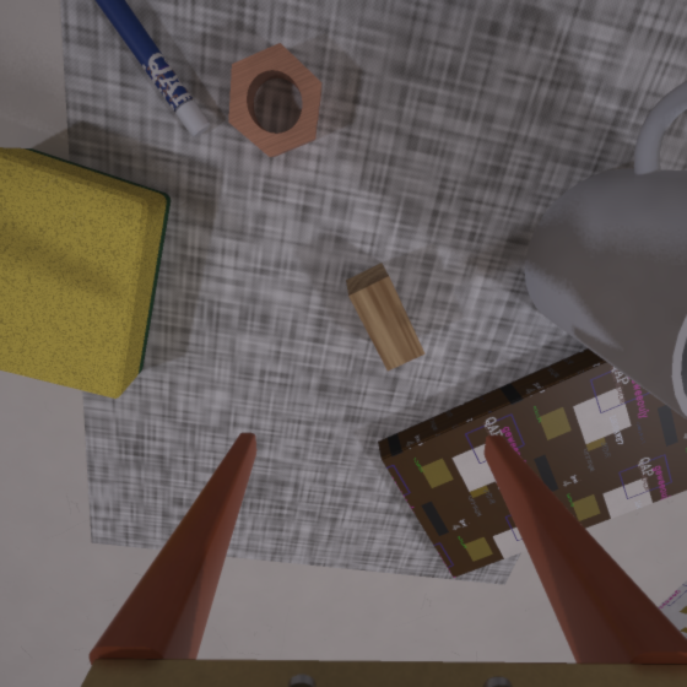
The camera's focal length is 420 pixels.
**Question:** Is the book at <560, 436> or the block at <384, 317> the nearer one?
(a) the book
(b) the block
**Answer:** (b)

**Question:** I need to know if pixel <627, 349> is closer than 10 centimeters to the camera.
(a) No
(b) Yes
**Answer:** (a)

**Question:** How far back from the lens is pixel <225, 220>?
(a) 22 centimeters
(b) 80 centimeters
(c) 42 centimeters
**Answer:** (a)

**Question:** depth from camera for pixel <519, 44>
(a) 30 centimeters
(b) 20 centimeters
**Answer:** (b)

